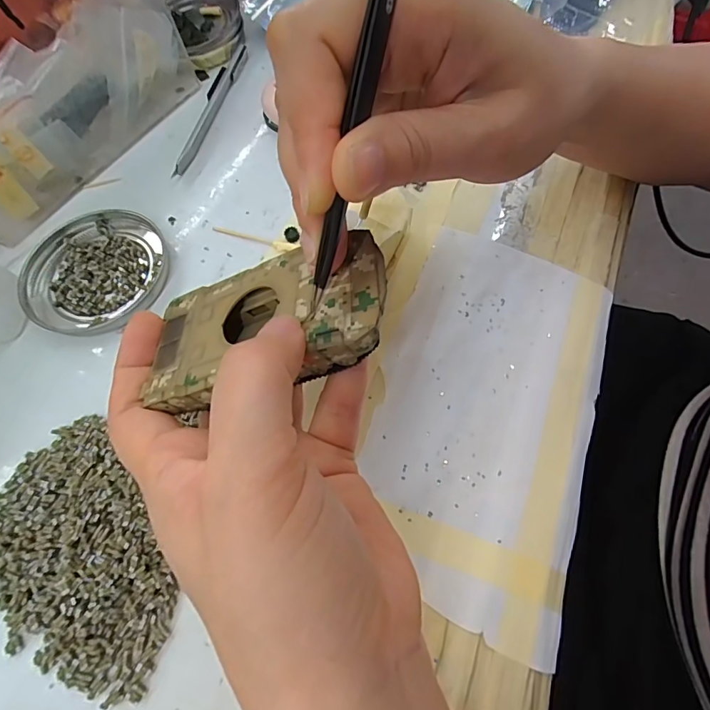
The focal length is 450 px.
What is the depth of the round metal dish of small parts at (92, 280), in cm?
26.2
